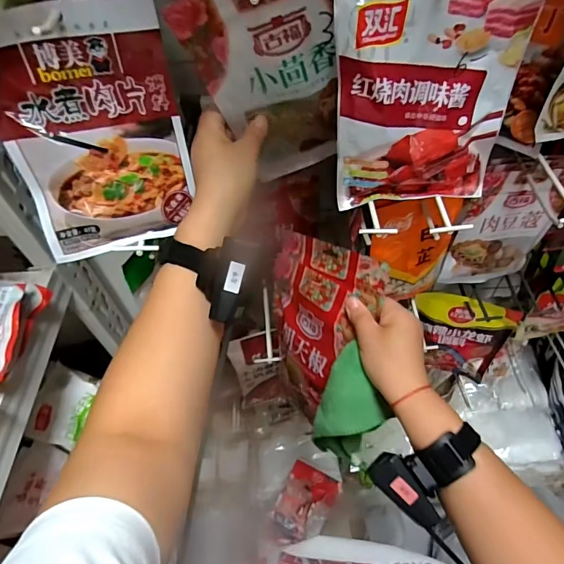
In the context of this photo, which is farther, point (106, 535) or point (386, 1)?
point (386, 1)

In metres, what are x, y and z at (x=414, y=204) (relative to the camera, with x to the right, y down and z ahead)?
(0.158, -0.092, 0.487)

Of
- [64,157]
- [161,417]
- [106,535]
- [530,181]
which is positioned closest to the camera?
[106,535]

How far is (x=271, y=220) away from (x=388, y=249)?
170mm

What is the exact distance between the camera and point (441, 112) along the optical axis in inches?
14.60

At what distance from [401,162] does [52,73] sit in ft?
0.990

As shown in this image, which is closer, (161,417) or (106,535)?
(106,535)

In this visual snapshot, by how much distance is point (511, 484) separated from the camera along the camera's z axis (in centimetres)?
33.8

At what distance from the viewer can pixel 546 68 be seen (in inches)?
15.99

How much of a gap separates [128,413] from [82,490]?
0.207ft

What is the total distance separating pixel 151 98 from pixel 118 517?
332 millimetres

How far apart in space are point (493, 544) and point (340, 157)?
371 mm

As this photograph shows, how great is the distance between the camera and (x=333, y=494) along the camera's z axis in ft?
3.341

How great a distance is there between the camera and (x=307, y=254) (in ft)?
1.648

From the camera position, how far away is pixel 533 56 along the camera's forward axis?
415 millimetres

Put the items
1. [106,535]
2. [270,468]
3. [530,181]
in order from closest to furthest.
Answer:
[106,535] → [530,181] → [270,468]

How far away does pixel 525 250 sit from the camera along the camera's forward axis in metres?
0.594

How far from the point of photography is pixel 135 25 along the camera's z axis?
1.160 feet

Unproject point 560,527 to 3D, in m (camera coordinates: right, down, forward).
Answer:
(0.234, 0.206, 0.318)

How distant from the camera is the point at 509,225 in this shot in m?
0.547

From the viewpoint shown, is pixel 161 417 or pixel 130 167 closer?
pixel 161 417

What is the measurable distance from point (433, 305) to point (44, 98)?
0.632 meters

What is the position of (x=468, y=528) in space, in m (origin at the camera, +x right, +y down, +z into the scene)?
(0.160, 0.211, 0.333)
